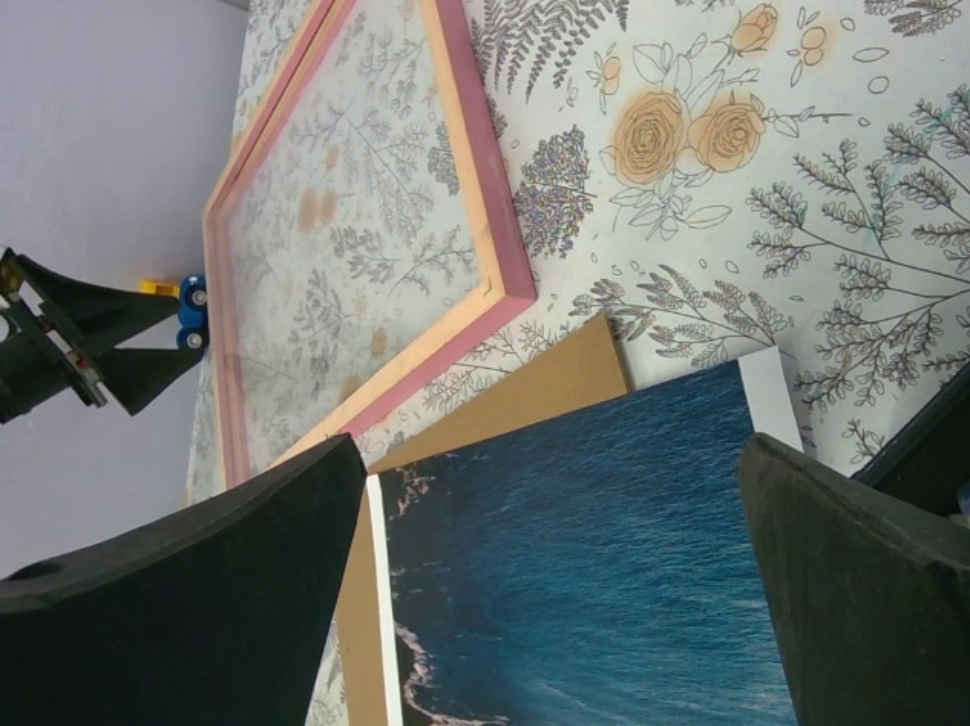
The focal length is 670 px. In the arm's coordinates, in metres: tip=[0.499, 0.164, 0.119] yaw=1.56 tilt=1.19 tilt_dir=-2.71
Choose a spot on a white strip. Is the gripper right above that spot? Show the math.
White strip: pixel (763, 382)
Where the gripper would land: (791, 444)
Error right in the picture ≈ -0.007 m
Error up in the picture ≈ 0.021 m
Picture right, in the arm's axes = (cos(yaw), sin(yaw)) = (cos(1.56), sin(1.56)) = (0.011, 1.000)
Picture up, in the arm's axes = (-sin(yaw), cos(yaw)) = (-1.000, 0.011)
Move = error right · picture right + error up · picture up = -0.007 · (0.011, 1.000) + 0.021 · (-1.000, 0.011) = (-0.021, -0.007) m
Goal = tip + move = (0.499, 0.164) + (-0.021, -0.007) = (0.478, 0.157) m
Distance to move = √((-0.021)² + (-0.007)²) = 0.022 m
Lined up (within 0.02 m)? 0.022 ≥ 0.02, so no
